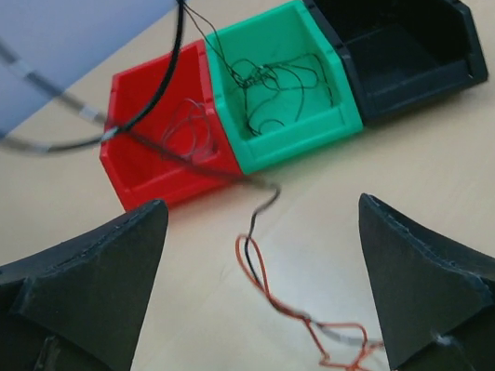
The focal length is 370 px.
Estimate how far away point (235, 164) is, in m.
0.347
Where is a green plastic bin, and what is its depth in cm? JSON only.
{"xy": [282, 90], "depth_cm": 44.4}
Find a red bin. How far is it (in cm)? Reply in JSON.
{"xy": [184, 125], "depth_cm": 45.8}
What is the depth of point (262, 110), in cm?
43.3
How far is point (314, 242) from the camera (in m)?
0.312
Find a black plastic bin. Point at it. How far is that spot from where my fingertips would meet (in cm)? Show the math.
Where the fingertips would meet: at (261, 205), depth ≈ 14.9 cm
Black plastic bin: at (404, 38), depth ≈ 43.7 cm
Ahead = object depth - fingertip depth = 43.7 - 14.9 = 28.8 cm
Right of the fingertips ≈ 16.1 cm
Down from the fingertips ≈ -16.2 cm
Straight-line distance = √(ahead² + right² + down²) = √(28.8² + 16.1² + (-16.2)²) = 36.8 cm
